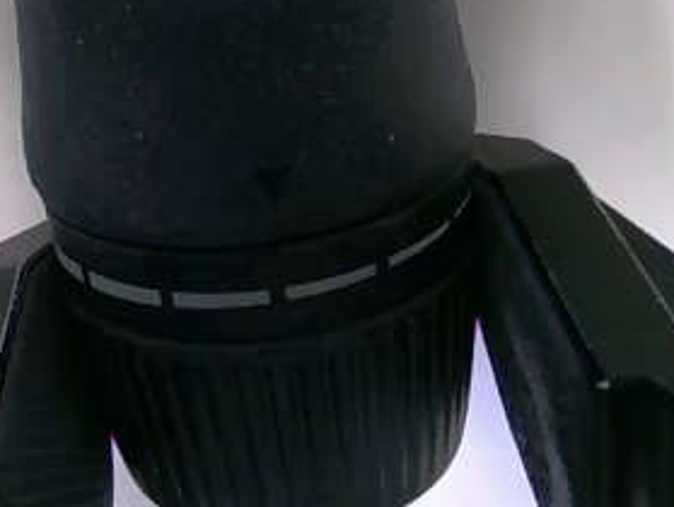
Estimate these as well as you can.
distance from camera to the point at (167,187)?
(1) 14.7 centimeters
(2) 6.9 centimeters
2
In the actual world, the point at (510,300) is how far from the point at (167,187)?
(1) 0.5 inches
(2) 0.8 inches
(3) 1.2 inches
3
